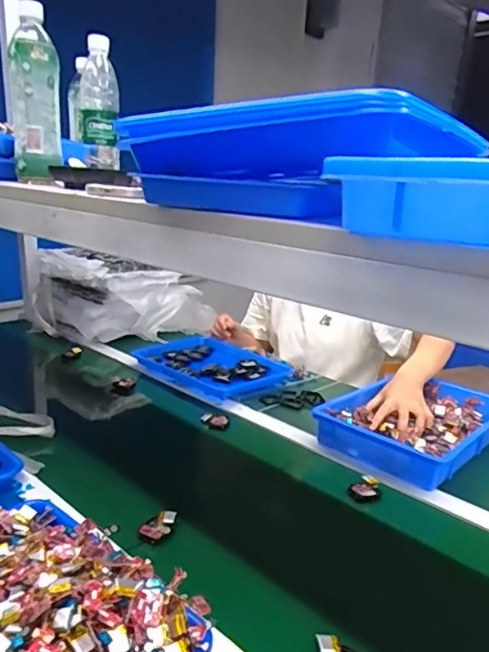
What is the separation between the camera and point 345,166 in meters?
0.316

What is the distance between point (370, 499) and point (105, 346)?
0.809 metres

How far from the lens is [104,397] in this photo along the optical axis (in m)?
1.355

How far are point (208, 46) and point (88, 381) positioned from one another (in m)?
1.478

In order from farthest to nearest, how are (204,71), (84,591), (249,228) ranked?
(204,71), (84,591), (249,228)

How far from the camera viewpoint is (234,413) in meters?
1.010

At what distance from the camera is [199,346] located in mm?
1293

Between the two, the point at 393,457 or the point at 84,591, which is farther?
the point at 393,457

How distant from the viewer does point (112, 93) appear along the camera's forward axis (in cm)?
88.0

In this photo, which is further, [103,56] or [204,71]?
[204,71]

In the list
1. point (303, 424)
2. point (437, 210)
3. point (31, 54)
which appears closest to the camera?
point (437, 210)

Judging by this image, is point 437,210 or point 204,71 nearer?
point 437,210

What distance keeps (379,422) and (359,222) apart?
27.08 inches

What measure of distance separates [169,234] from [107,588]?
1.078ft

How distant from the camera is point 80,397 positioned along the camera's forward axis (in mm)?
1342

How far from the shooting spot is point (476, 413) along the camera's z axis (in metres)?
1.025

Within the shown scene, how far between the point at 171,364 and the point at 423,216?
0.937 metres

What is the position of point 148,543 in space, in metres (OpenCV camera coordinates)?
(-0.121, 0.275, 0.649)

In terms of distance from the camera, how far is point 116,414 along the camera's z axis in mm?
1379

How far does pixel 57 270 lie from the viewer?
1.400 m

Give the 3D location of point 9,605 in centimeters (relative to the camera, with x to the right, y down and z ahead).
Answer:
(-21.0, 25.0, 45.5)

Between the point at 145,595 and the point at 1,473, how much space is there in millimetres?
349

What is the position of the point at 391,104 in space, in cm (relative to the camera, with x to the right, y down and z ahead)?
(9.3, -14.0, 35.3)
